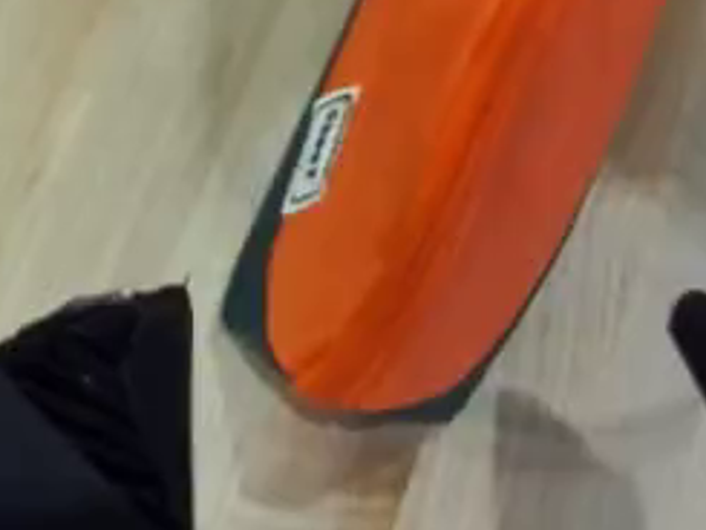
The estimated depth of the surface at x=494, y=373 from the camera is 33 centimeters.
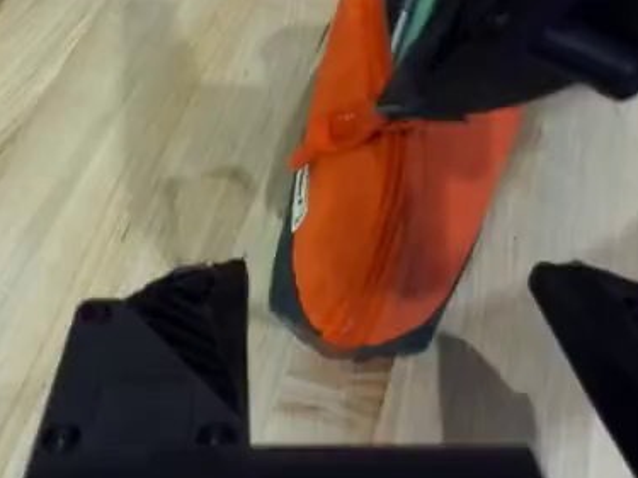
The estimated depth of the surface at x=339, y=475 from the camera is 9 centimeters.
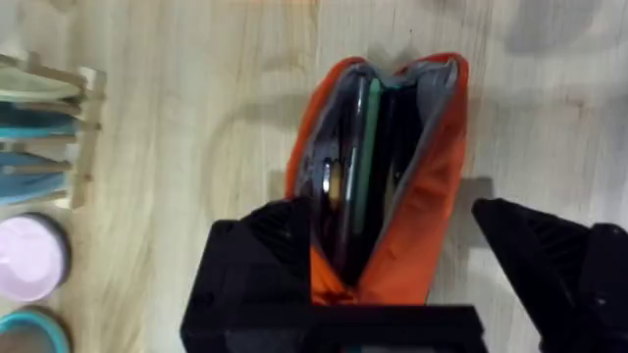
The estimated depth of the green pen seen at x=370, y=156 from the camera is 25 centimeters.
